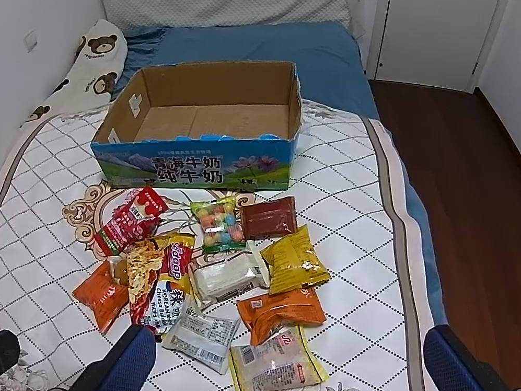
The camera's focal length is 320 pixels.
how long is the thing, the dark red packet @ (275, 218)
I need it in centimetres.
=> 9.0
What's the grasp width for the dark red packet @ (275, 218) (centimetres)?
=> 6.0
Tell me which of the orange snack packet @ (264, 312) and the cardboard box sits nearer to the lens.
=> orange snack packet
